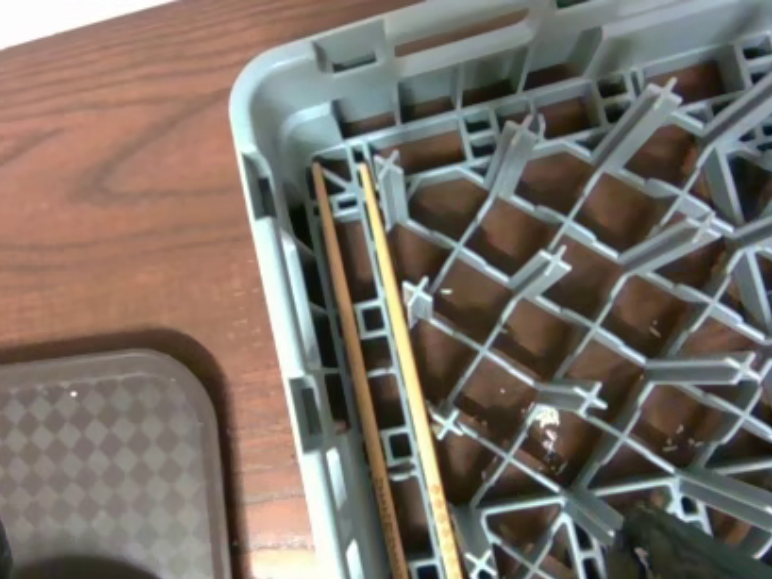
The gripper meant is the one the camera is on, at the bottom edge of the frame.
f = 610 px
1. Compute the distance between the fingertips and the grey rack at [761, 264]. In centimetres, please. A rough figure will do.
30 cm
